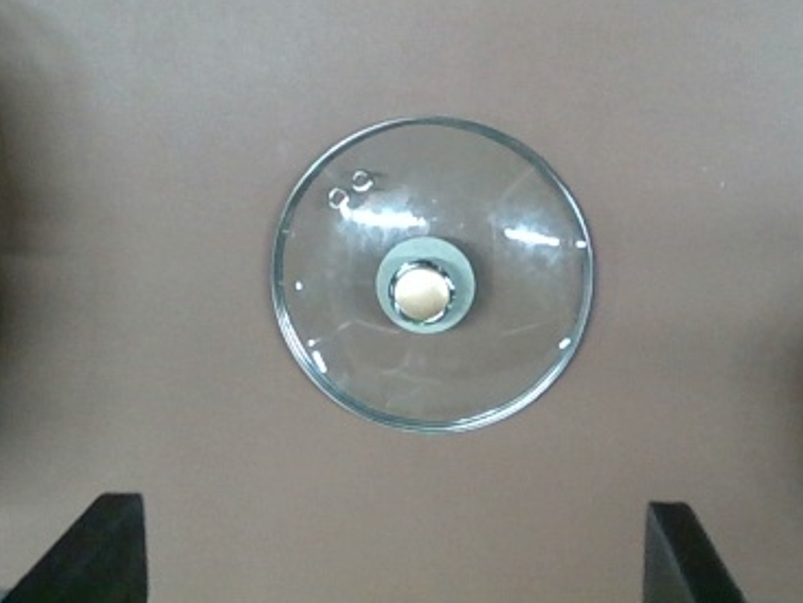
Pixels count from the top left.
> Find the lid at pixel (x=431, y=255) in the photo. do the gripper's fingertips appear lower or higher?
lower
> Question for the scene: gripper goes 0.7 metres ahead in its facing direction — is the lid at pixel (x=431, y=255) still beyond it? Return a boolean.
false
